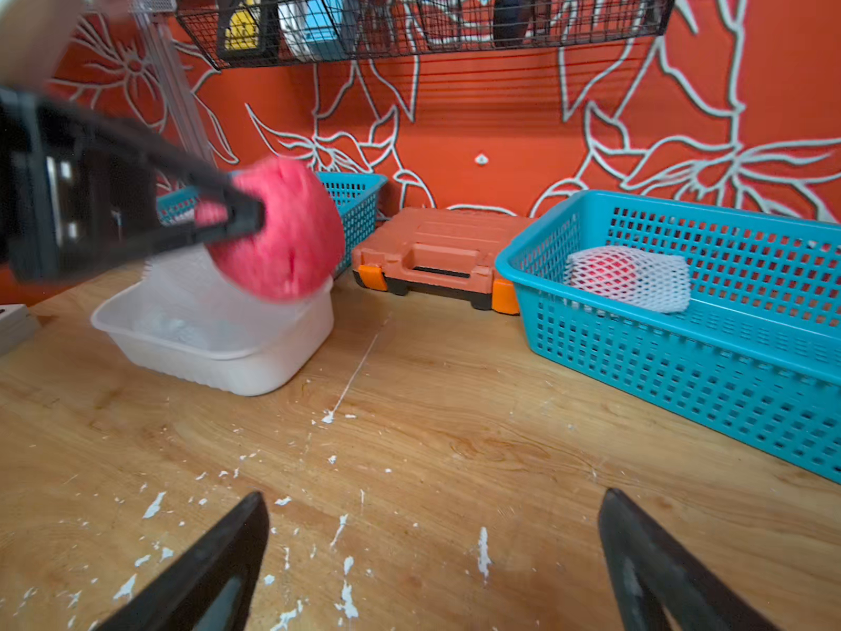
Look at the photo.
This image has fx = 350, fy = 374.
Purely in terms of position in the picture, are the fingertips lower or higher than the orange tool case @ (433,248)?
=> lower
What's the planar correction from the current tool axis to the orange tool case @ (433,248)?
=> left 0.006 metres, down 0.062 metres
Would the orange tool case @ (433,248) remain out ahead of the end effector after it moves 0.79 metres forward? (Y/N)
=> N
